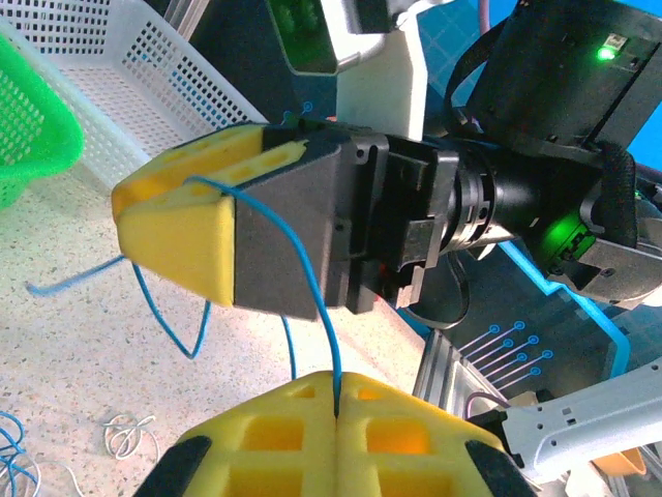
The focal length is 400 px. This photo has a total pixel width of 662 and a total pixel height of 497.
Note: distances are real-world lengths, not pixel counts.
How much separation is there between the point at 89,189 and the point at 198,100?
0.780 ft

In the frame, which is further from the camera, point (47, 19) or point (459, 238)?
point (47, 19)

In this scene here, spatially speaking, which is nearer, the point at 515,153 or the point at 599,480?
the point at 515,153

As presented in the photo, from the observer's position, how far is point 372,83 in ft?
0.498

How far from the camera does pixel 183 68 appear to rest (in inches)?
24.04

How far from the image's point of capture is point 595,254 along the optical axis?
0.178 m

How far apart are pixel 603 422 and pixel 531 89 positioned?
0.352 m

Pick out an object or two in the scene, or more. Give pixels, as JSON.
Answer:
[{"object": "thin blue cable", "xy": [307, 265]}]

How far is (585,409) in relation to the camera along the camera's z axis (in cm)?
38.3

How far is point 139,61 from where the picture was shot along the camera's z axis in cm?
61.9

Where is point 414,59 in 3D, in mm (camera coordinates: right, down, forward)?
(29, -66, 140)

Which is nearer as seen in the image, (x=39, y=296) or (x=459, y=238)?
(x=459, y=238)

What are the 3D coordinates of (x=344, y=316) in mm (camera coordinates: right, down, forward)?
(22, 105, 619)

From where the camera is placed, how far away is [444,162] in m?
0.130

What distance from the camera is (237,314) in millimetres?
488

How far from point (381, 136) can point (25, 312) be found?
35.7 centimetres

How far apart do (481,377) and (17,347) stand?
0.728 metres

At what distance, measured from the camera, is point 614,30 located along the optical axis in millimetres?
142
